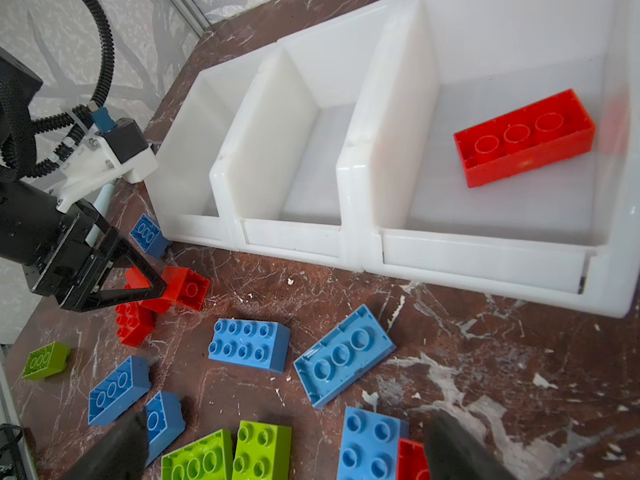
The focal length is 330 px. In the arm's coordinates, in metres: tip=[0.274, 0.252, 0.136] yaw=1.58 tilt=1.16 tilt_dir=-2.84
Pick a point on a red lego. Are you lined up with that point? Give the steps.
Red lego: at (546, 133)
Where the gripper would land if lowered straight down: (393, 450)
Gap right in the image ≈ 0.122 m
Gap up in the image ≈ 0.142 m
Image right, in the arm's axes = (cos(yaw), sin(yaw)) = (cos(1.58), sin(1.58)) = (-0.009, 1.000)
Image up, in the arm's axes = (-sin(yaw), cos(yaw)) = (-1.000, -0.009)
Move = gap right × image right + gap up × image up = 0.122 × (-0.009, 1.000) + 0.142 × (-1.000, -0.009) = (-0.143, 0.121) m
New position = tip + move = (0.274, 0.252) + (-0.143, 0.121) = (0.131, 0.373) m
Length of the move = √((-0.143)² + 0.121²) = 0.187 m
Lined up (within 0.02 m)? 0.187 ≥ 0.02, so no
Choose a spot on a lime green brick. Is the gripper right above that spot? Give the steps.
Lime green brick: at (195, 466)
Where the gripper would land if lowered straight down: (393, 450)
Gap right in the image ≈ -0.153 m
Gap up in the image ≈ -0.003 m
Image right, in the arm's axes = (cos(yaw), sin(yaw)) = (cos(1.58), sin(1.58)) = (-0.009, 1.000)
Image up, in the arm's axes = (-sin(yaw), cos(yaw)) = (-1.000, -0.009)
Move = gap right × image right + gap up × image up = -0.153 × (-0.009, 1.000) + (-0.003) × (-1.000, -0.009) = (0.004, -0.153) m
New position = tip + move = (0.274, 0.252) + (0.004, -0.153) = (0.278, 0.099) m
Length of the move = √(0.004² + (-0.153)²) = 0.153 m
Lined up (within 0.02 m)? 0.153 ≥ 0.02, so no
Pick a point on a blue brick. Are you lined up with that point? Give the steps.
Blue brick: at (353, 347)
Where the gripper would land if lowered straight down: (393, 450)
Gap right in the image ≈ -0.017 m
Gap up in the image ≈ 0.055 m
Image right, in the arm's axes = (cos(yaw), sin(yaw)) = (cos(1.58), sin(1.58)) = (-0.009, 1.000)
Image up, in the arm's axes = (-sin(yaw), cos(yaw)) = (-1.000, -0.009)
Move = gap right × image right + gap up × image up = -0.017 × (-0.009, 1.000) + 0.055 × (-1.000, -0.009) = (-0.055, -0.017) m
New position = tip + move = (0.274, 0.252) + (-0.055, -0.017) = (0.219, 0.235) m
Length of the move = √((-0.055)² + (-0.017)²) = 0.058 m
Lined up (within 0.02 m)? 0.058 ≥ 0.02, so no
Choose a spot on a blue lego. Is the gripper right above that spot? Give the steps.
Blue lego: at (118, 392)
Where the gripper would land if lowered straight down: (393, 450)
Gap right in the image ≈ -0.254 m
Gap up in the image ≈ 0.056 m
Image right, in the arm's axes = (cos(yaw), sin(yaw)) = (cos(1.58), sin(1.58)) = (-0.009, 1.000)
Image up, in the arm's axes = (-sin(yaw), cos(yaw)) = (-1.000, -0.009)
Move = gap right × image right + gap up × image up = -0.254 × (-0.009, 1.000) + 0.056 × (-1.000, -0.009) = (-0.054, -0.255) m
New position = tip + move = (0.274, 0.252) + (-0.054, -0.255) = (0.220, -0.003) m
Length of the move = √((-0.054)² + (-0.255)²) = 0.261 m
Lined up (within 0.02 m)? 0.261 ≥ 0.02, so no
